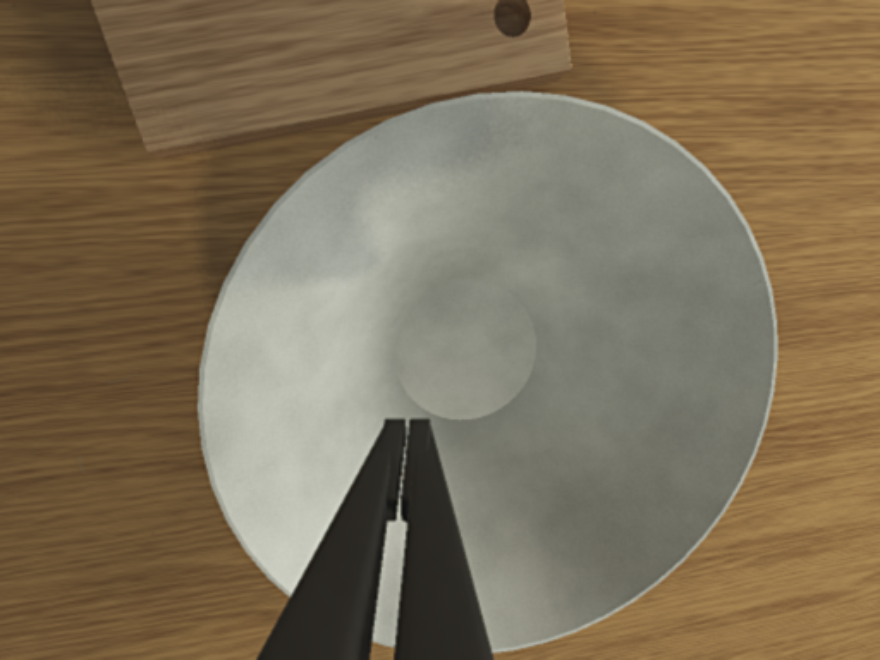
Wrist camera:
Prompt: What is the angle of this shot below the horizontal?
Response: 74°

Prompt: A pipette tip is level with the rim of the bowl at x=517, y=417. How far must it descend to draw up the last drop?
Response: 3.4 inches

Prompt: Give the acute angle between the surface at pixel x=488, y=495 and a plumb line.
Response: 39°

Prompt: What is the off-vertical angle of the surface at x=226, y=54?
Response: 90°

